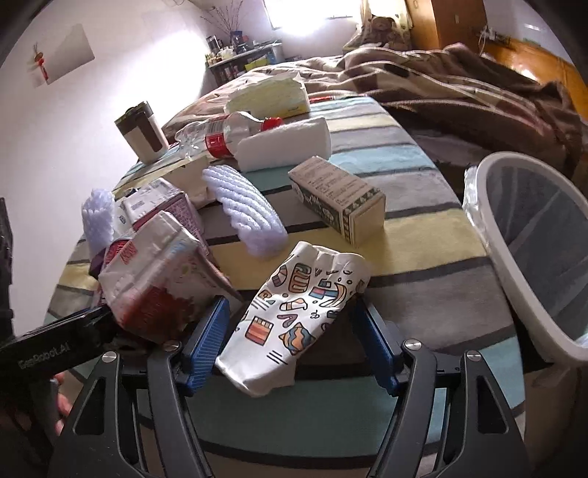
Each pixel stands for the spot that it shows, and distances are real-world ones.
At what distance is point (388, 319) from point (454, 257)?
0.06 metres

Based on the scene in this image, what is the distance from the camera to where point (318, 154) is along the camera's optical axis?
0.687 feet

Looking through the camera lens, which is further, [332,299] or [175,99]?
[175,99]

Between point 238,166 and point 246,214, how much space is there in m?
0.14

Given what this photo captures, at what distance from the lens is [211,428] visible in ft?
0.30

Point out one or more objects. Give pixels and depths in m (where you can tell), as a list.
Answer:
- plastic bottle (228, 135): 0.239 m
- tissue pack (268, 96): 0.307 m
- white bin (543, 253)
- brown blanket (459, 96)
- brown-white tumbler (141, 134): 0.334 m
- white roll (283, 143): 0.214 m

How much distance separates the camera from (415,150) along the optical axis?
197mm

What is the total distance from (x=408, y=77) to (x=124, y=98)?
1598 millimetres

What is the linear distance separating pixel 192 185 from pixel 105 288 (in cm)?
17.7

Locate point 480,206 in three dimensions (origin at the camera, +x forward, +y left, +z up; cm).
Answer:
(12.5, -14.6, 2.9)

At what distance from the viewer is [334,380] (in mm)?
98

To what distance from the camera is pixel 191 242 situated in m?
0.09

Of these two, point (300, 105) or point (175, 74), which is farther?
point (175, 74)

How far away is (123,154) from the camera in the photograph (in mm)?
1072

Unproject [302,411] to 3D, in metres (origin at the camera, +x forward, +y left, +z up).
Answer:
(0.091, -0.007, -0.084)

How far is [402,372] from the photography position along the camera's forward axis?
61 mm

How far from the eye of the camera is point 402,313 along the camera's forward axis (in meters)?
0.11

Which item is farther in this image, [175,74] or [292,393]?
[175,74]
